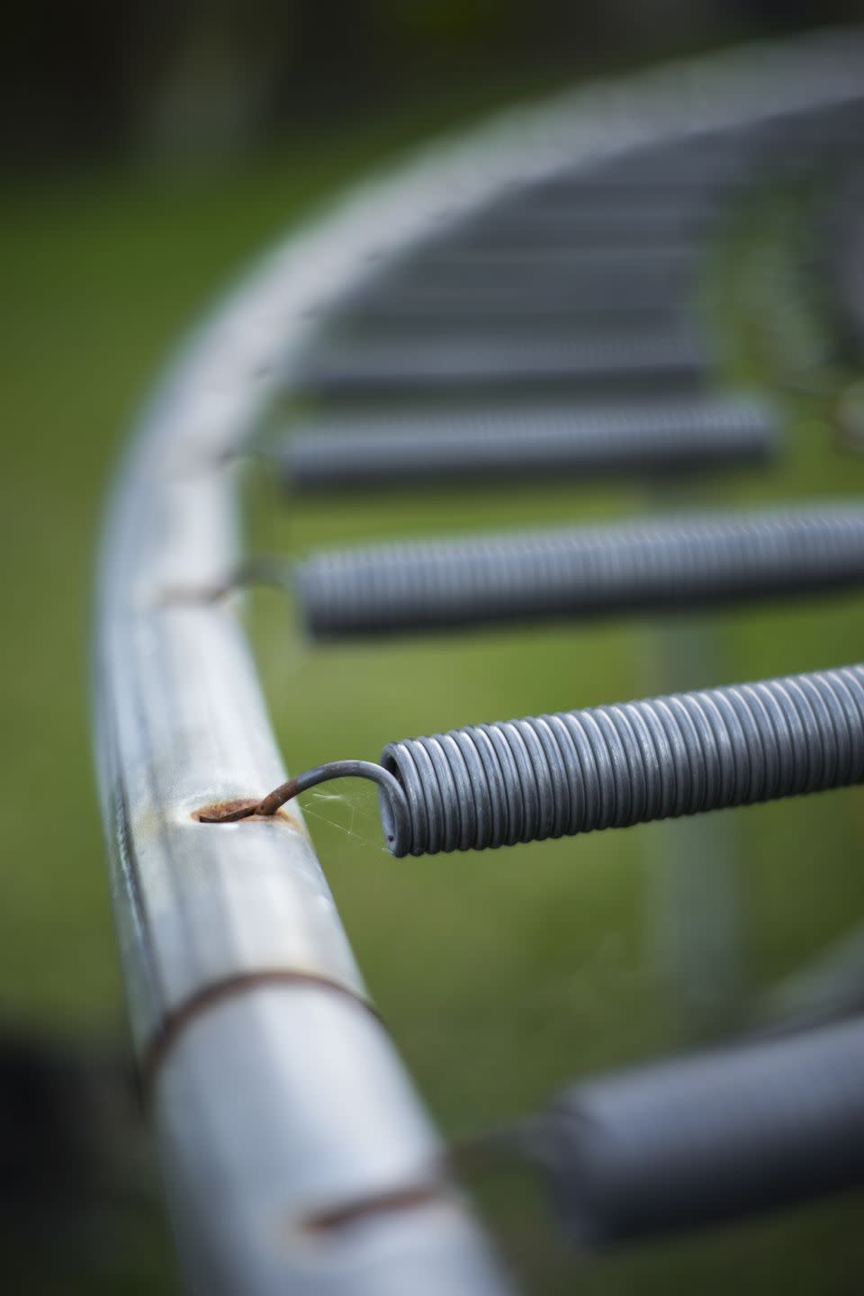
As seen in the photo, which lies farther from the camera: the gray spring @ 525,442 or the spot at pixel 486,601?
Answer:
gray spring @ 525,442
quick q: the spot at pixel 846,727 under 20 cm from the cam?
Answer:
no
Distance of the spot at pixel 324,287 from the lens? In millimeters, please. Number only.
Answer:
629
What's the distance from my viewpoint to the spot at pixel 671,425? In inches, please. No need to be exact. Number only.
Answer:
20
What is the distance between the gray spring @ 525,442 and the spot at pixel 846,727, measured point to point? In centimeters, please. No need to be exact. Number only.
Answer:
20
